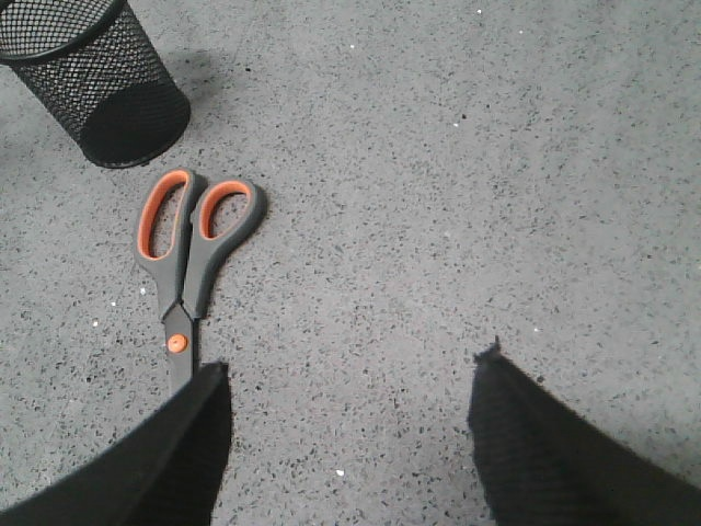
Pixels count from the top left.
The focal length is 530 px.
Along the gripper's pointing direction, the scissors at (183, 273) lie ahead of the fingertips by 0.189 m.
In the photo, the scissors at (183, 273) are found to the left of the gripper.
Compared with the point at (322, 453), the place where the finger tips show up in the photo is higher.
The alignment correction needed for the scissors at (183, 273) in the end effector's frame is 0.097 m left and 0.050 m down.
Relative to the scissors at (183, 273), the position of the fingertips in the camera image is lower.
